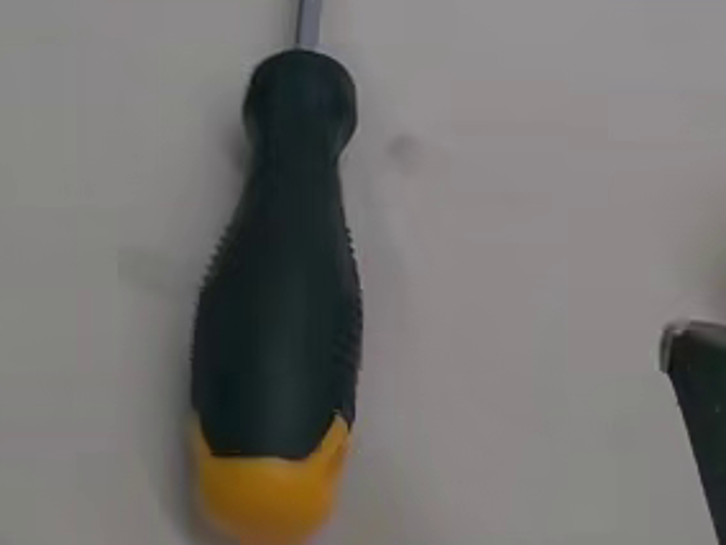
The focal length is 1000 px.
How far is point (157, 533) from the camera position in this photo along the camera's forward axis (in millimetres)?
149

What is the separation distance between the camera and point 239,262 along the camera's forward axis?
159 millimetres

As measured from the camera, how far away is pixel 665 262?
19.0cm

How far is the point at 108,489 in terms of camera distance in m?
0.152

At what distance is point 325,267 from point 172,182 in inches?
1.82

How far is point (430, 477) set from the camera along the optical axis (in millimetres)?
160

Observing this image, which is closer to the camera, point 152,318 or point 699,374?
point 699,374

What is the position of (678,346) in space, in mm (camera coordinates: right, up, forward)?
(29, -7, 96)

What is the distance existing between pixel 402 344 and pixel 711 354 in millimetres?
86

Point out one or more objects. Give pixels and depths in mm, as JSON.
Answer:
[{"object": "screwdriver", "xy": [277, 318], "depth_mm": 151}]

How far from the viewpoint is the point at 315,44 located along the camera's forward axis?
208 millimetres

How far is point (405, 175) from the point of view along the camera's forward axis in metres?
0.197

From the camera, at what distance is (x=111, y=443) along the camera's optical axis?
6.17 inches

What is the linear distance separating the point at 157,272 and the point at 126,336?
0.014m

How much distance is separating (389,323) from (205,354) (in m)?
0.039

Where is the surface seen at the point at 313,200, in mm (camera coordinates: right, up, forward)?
(-8, 11, 168)

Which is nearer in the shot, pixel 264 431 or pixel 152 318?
pixel 264 431
